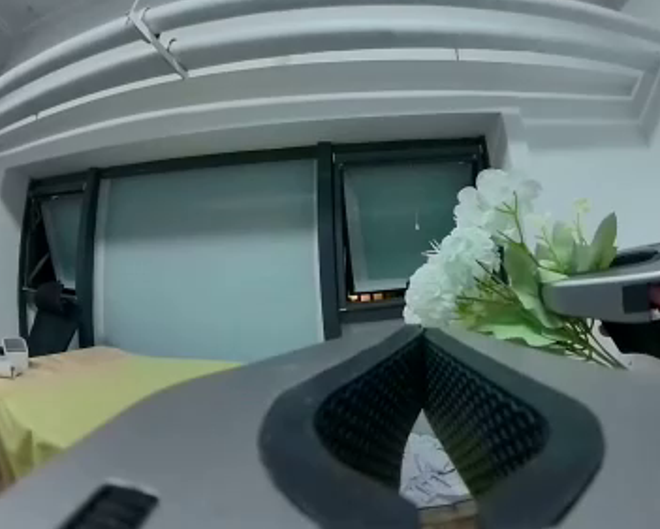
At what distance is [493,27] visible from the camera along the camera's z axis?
0.746 metres

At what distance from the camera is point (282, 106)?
1238 millimetres

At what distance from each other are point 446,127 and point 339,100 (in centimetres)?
55.7

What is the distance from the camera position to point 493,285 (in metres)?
0.180

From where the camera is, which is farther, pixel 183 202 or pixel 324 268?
pixel 183 202

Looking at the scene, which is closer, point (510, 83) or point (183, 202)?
point (510, 83)

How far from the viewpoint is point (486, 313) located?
7.39 inches

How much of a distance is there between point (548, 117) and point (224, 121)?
166.2 cm

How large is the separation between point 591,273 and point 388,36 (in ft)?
3.794

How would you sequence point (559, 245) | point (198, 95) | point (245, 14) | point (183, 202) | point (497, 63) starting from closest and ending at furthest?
point (559, 245)
point (245, 14)
point (497, 63)
point (198, 95)
point (183, 202)

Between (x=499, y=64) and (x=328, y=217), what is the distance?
114.9 cm

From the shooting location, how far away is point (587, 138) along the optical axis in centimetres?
97.7

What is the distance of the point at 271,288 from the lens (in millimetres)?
1602

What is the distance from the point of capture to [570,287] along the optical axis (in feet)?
0.469

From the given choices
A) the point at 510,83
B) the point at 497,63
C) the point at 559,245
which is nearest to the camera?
the point at 559,245

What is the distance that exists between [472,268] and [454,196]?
1.525 metres

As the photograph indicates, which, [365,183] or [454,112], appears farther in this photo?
[365,183]

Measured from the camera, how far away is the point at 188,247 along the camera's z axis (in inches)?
66.82

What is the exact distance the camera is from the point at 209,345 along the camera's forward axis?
1.672 meters

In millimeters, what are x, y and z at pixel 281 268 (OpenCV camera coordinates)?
(-261, 23, 1594)

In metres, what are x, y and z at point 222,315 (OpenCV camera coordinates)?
(-0.594, 0.289, 1.656)

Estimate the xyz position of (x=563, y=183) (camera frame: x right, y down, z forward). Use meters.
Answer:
(1.102, -0.345, 1.013)

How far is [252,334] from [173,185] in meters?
1.002
